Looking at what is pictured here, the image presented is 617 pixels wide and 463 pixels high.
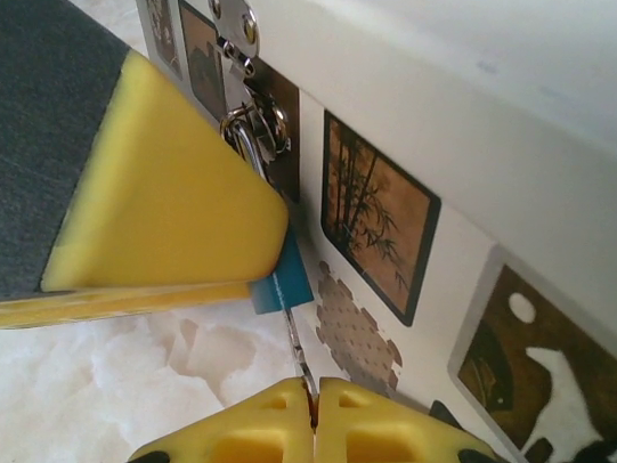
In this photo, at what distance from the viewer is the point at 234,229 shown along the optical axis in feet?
0.24

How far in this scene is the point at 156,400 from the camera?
17.2 cm

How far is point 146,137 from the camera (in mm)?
60

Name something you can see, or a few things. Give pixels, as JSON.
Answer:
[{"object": "key", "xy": [297, 349]}]

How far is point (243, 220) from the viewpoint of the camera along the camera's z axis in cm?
7.5

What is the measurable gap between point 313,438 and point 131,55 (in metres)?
0.06

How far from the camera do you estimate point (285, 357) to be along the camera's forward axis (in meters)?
0.17

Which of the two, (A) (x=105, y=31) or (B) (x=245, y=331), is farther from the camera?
(B) (x=245, y=331)

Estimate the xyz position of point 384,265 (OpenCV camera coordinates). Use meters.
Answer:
(0.012, 0.005, 0.073)

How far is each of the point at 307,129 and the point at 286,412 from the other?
0.160ft

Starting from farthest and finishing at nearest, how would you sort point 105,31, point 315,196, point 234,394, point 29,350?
point 29,350, point 234,394, point 315,196, point 105,31

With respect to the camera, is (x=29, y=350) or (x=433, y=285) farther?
(x=29, y=350)

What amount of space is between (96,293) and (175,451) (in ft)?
0.08

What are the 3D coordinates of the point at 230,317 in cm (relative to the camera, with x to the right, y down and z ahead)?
(-3.2, 3.6, 18.8)

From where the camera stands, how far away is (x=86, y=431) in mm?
171

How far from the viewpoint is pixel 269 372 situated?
16.8 centimetres

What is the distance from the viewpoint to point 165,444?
2.60 inches

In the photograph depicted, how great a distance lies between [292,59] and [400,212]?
0.03 m
